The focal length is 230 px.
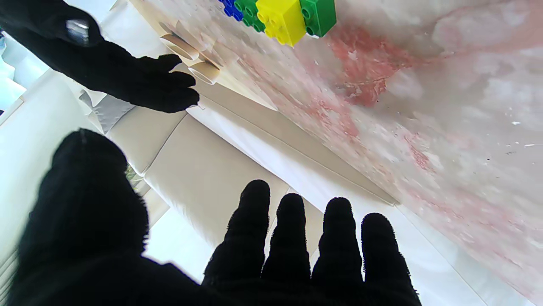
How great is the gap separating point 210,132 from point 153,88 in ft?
1.225

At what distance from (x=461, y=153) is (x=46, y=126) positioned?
1.086m

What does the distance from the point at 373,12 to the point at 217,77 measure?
58.4cm

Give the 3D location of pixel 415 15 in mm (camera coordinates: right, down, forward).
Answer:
(87, -87, 141)

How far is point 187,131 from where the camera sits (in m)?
0.630

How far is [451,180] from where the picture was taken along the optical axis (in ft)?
0.879

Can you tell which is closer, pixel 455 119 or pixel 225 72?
pixel 455 119

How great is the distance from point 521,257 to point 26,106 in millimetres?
1351

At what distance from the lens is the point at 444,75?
0.531 ft

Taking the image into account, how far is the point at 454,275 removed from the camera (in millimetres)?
426

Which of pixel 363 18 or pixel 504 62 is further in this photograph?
pixel 363 18

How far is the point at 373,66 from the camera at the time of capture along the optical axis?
0.208 metres

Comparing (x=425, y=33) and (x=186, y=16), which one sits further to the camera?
(x=186, y=16)

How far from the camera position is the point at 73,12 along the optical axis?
16.5cm

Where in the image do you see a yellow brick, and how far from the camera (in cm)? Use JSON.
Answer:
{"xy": [282, 18], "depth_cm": 16.9}

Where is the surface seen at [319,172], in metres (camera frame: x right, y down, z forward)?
(0.101, 0.036, 0.523)

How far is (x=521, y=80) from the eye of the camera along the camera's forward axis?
5.02 inches

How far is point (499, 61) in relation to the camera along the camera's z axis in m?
0.128
